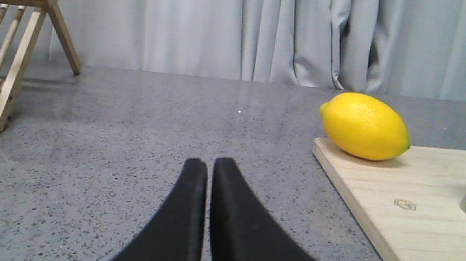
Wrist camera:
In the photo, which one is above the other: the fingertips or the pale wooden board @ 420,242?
The fingertips
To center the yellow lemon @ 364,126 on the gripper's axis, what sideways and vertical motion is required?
Right 15.4 cm, down 11.2 cm
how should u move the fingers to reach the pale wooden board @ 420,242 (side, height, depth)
Right 15.1 cm, down 13.9 cm, forward 12.4 cm
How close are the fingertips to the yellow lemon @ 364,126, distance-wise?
Around 31.1 cm
